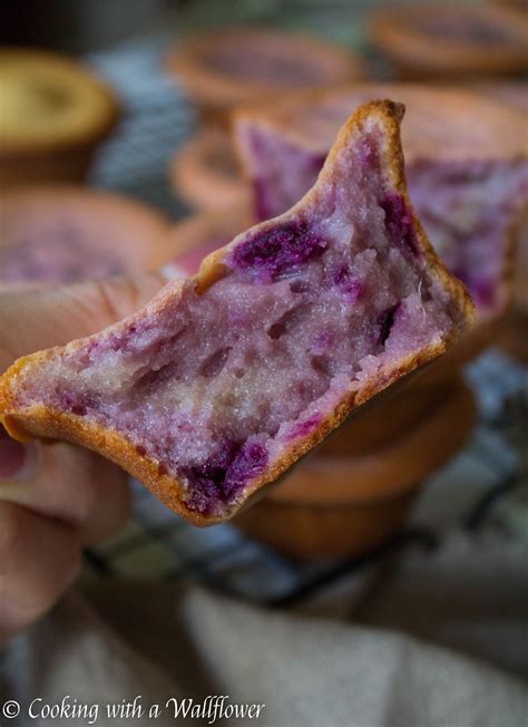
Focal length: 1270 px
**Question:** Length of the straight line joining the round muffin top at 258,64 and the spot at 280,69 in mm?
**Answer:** 10 millimeters

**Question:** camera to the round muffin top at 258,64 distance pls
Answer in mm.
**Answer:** 501 millimeters

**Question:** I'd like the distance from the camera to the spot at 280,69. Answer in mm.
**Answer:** 497 millimeters

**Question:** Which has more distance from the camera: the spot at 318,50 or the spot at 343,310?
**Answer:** the spot at 318,50

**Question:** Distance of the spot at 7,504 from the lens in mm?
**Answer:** 227 millimeters

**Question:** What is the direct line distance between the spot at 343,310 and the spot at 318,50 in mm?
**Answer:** 327 millimeters

